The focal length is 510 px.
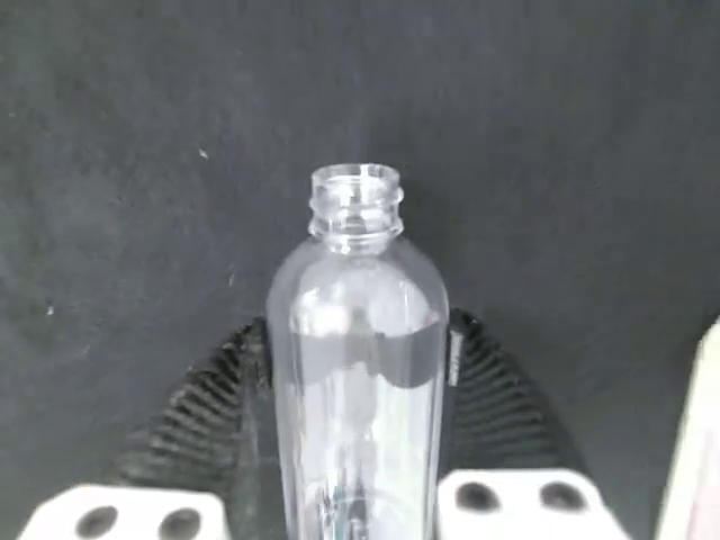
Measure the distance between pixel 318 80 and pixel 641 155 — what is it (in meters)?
0.085

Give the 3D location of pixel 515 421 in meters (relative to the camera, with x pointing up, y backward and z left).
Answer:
(-0.029, -0.093, -0.029)

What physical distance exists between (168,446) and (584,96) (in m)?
0.121

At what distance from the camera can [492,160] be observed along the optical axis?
0.132 meters

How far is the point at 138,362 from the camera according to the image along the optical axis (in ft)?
0.485

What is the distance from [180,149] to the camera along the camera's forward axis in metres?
0.126

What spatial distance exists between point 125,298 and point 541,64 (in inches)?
4.85

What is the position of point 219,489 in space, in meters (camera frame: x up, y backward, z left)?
(-0.037, -0.083, 0.022)

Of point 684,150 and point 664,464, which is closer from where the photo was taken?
point 684,150

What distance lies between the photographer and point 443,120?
0.418ft

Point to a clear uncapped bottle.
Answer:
(358,259)

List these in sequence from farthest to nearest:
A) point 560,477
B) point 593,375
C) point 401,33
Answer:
point 593,375, point 401,33, point 560,477

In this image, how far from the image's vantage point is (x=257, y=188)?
13.1 centimetres

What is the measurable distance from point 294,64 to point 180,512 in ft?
0.314

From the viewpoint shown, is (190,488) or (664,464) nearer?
(190,488)

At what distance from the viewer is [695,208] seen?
13.9cm

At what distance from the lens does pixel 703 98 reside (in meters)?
0.128

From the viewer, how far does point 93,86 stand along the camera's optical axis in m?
0.120
